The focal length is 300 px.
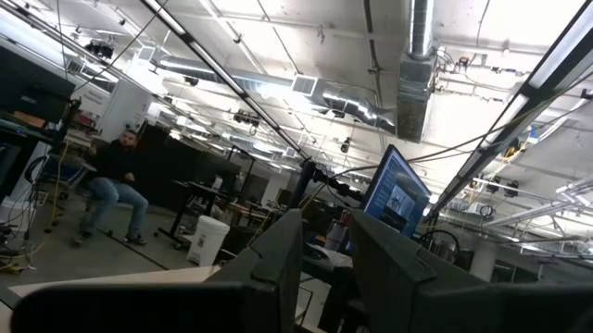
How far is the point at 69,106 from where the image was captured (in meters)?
2.995

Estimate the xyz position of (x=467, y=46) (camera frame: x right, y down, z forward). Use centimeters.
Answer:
(135.9, -99.3, 240.1)

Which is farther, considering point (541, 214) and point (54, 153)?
point (541, 214)

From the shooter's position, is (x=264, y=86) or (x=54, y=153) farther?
(x=264, y=86)

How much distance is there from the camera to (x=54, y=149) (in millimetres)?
2935

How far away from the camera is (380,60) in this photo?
297.7 centimetres

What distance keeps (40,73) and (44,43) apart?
5.227ft

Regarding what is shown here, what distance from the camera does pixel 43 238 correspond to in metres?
3.104

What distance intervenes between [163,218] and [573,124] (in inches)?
223.65

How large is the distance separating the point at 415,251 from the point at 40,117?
3782mm

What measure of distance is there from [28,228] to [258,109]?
9.859ft

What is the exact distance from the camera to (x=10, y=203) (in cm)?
283.9

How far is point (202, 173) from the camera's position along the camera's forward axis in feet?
16.390

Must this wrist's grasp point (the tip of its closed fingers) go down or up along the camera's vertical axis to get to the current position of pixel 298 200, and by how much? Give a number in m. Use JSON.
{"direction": "down", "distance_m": 0.119}

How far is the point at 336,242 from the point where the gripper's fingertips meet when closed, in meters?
1.360

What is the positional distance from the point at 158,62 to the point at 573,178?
18.242 feet

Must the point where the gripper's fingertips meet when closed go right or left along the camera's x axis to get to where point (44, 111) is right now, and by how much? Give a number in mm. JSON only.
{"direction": "left", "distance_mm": 2471}

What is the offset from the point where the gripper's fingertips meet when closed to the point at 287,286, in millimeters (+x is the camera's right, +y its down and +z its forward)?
(-13, 8, -40)

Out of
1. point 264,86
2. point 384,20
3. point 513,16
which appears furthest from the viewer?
point 264,86

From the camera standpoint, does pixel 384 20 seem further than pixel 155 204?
No

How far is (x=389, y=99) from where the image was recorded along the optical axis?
11.601ft

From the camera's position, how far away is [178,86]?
4933 mm

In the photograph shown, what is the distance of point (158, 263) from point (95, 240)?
80.3 cm

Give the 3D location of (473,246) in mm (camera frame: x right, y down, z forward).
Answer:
(2670, 1186, 4572)

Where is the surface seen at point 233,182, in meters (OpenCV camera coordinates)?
(-1.032, 0.210, 4.753)

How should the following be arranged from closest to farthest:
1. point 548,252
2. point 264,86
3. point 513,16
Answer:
point 513,16 < point 264,86 < point 548,252

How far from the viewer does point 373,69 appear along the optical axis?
10.303 feet
